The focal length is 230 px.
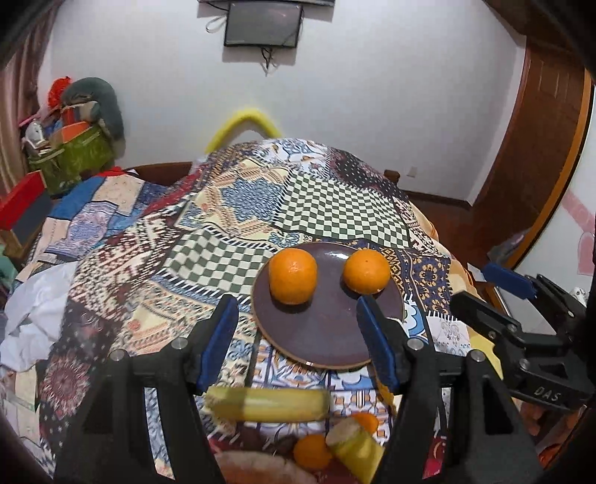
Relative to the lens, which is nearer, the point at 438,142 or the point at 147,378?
the point at 147,378

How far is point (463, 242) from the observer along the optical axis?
1473mm

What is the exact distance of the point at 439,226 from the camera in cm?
157.0

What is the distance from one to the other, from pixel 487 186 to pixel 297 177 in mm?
2095

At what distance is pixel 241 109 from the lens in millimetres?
1171

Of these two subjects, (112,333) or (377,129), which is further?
(377,129)

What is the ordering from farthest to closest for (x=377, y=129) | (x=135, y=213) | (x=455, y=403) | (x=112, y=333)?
(x=377, y=129) → (x=135, y=213) → (x=112, y=333) → (x=455, y=403)

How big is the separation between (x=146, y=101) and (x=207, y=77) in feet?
1.379

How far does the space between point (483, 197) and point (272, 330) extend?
231.6cm

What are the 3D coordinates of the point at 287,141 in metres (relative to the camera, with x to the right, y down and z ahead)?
(-0.030, -0.270, 0.587)

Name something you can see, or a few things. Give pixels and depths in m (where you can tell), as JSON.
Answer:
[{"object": "dark brown plate", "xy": [328, 335], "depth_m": 0.247}, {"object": "pale root", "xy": [261, 469]}, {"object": "red box", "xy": [22, 201]}, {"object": "patchwork-covered table", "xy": [224, 209], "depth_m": 0.387}]

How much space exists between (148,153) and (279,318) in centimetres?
154.9

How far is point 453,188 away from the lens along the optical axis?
1.765 metres

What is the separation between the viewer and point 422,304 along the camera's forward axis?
0.953 ft

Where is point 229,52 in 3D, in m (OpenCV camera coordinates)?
(-0.382, -1.043, 0.909)

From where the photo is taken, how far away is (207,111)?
1.139m

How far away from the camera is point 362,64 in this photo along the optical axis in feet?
3.378

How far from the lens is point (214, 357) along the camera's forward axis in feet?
0.243
